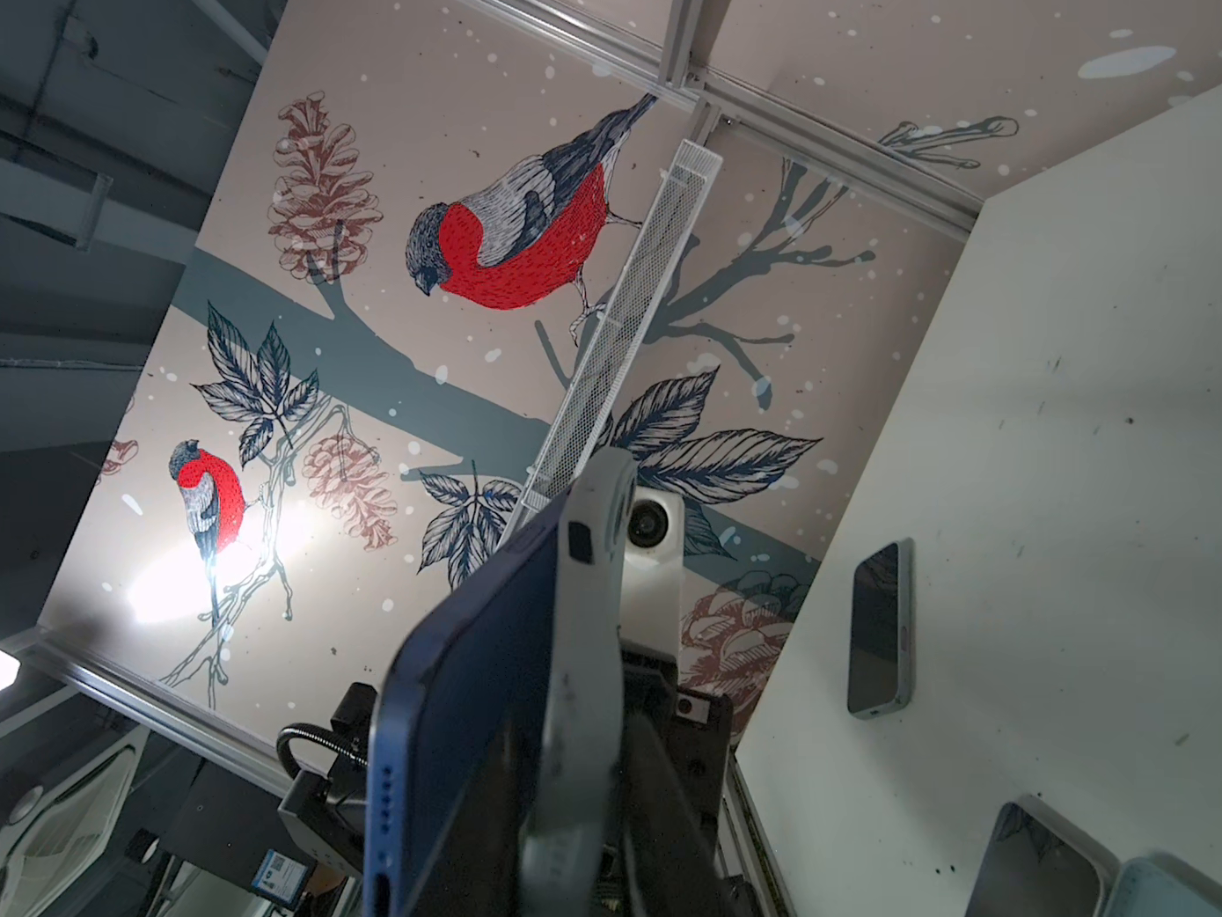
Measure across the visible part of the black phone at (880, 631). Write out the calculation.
Actual size ≈ 14.8 cm
Edge pixels: (878, 715), (883, 547)
Apparent size = √((883 - 878)² + (715 - 547)²) = 168 px
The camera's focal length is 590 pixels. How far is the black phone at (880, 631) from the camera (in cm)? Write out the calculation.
Depth = focal length · actual size / apparent size = 590 · 14.8 / 168 = 52.0 cm
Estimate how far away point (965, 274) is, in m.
0.68
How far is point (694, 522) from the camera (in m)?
0.81
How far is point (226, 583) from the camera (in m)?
0.84
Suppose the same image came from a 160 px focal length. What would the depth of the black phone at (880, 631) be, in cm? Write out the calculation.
Depth = focal length · actual size / apparent size = 160 · 14.8 / 168 = 14.1 cm
